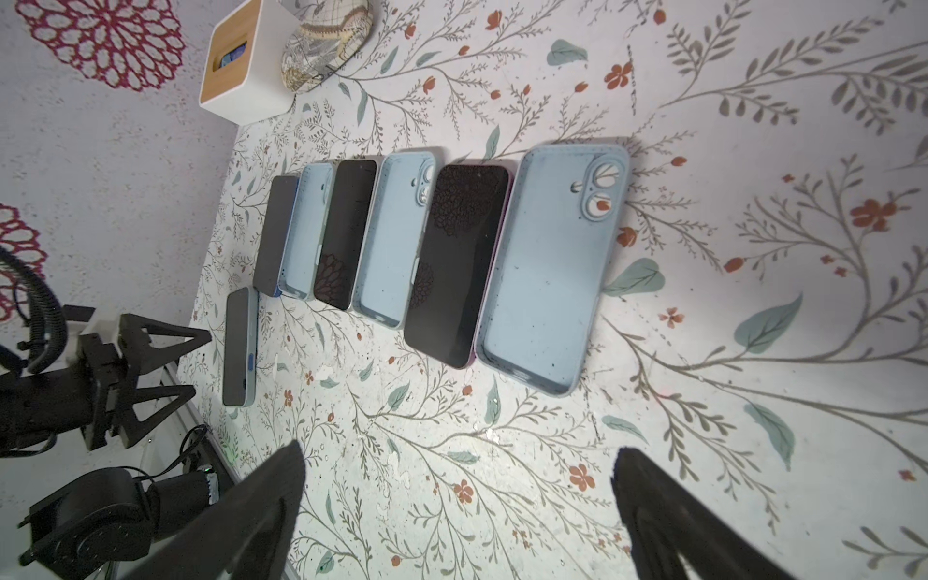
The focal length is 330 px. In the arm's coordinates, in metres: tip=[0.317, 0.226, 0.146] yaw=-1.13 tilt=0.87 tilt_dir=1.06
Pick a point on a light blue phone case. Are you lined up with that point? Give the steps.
Light blue phone case: at (314, 192)
Where the gripper would land if lowered straight down: (578, 407)
Gap right in the image ≈ -0.289 m
Gap up in the image ≈ 0.209 m
Image right, in the arm's axes = (cos(yaw), sin(yaw)) = (cos(-1.13), sin(-1.13)) = (0.427, -0.904)
Image up, in the arm's axes = (-sin(yaw), cos(yaw)) = (0.904, 0.427)
Move = gap right × image right + gap up × image up = -0.289 × (0.427, -0.904) + 0.209 × (0.904, 0.427) = (0.066, 0.350) m
Goal = tip + move = (0.317, 0.226) + (0.066, 0.350) = (0.383, 0.576) m
Length of the move = √(0.066² + 0.350²) = 0.356 m
Lined up (within 0.02 m)? 0.356 ≥ 0.02, so no
